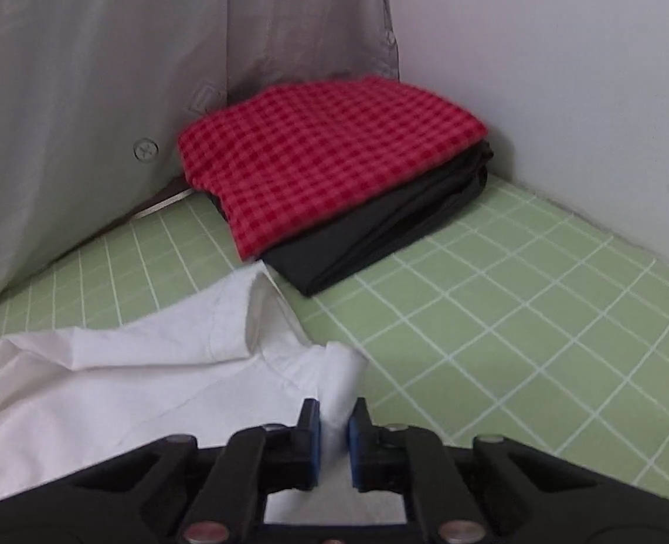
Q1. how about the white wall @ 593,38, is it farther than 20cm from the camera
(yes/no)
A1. yes

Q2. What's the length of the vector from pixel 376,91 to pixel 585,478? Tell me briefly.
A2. Roughly 45.8cm.

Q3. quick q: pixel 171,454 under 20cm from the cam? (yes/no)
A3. yes

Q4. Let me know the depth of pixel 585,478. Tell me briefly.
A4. Maybe 6.4cm.

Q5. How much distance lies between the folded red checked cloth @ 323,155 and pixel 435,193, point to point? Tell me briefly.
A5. Roughly 11.0cm.

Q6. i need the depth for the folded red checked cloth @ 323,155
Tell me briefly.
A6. About 39.9cm.

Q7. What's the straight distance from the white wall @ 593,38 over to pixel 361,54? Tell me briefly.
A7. They're about 30.9cm apart.

